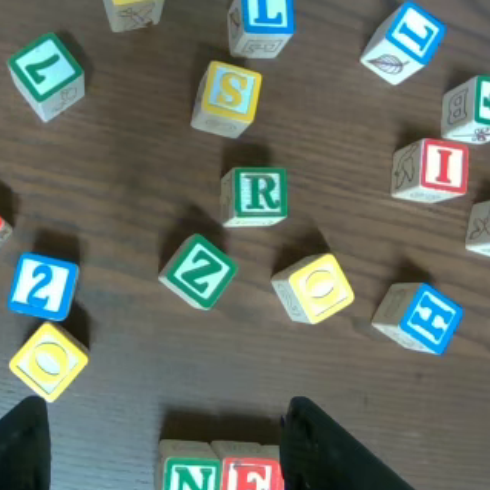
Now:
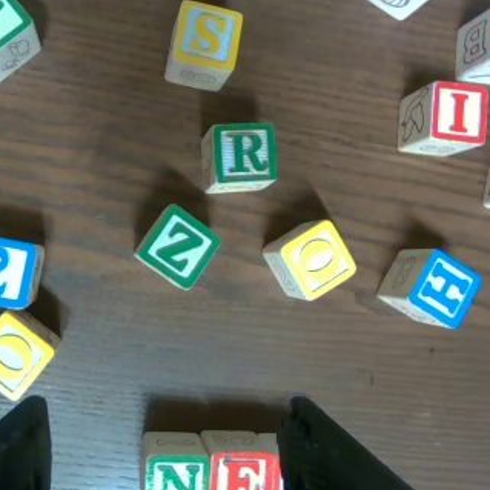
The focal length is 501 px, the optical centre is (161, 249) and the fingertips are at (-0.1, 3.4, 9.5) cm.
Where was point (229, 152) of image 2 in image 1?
[247, 191]
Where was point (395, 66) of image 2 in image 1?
[389, 124]
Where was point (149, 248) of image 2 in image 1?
[175, 271]
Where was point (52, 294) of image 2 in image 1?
[84, 310]
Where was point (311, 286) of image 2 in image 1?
[314, 311]
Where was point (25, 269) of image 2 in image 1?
[66, 285]
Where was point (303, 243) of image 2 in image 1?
[308, 273]
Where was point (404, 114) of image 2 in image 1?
[397, 165]
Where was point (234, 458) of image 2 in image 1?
[243, 463]
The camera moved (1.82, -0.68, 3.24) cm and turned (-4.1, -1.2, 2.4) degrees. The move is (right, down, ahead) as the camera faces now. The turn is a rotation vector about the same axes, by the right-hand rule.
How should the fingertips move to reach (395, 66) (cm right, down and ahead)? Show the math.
Match in image 1: (389, 124)
Lens distortion: small
Without the rotation = (389, 124) rotated by (4.1, 1.2, -2.4) degrees = (401, 74)
Disparity in y = 74 − 66 = 8 px, too small to triangulate
Depth by eye ≈ 27.6 cm
Right of the camera ≈ 13.0 cm
Down from the camera ≈ -10.2 cm
From the fingertips = (right, down, depth) − fingertips = (13.0, -10.2, 27.6) − (-0.1, 3.4, 9.5) = (13.1, -13.6, 18.1) cm
If I closed now, would that point be between the fingertips? no
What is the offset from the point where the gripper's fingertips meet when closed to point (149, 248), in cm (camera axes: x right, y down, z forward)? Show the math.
Match in image 1: (175, 271)
Lens distortion: small
Without the rotation = (175, 271) rotated by (4.1, 1.2, -2.4) degrees = (186, 234)
Disparity in x = 186 − 149 = 37 px
Pixels from centre = 186 − 161 = 25 px
Depth = (focal length × move right − pixels from centre × move ahead) ÷ disparity = (501 × 1.82 − 25 × 3.24) ÷ 37 = (911.82 − 81) ÷ 37 = 830.82 ÷ 37 = 22.5 cm
Right of the camera = (x − centre x) × depth ÷ focal length = (149 − 161) × 22.5 ÷ 501 = -0.5 cm
Down from the camera = (y − centre y) × depth ÷ focal length = (248 − 249) × 22.5 ÷ 501 = 0.0 cm
From the fingertips = (right, down, depth) − fingertips = (-0.5, 0.0, 22.5) − (-0.1, 3.4, 9.5) = (-0.4, -3.4, 13.0) cm
If I closed now, would that point be between the fingertips? no
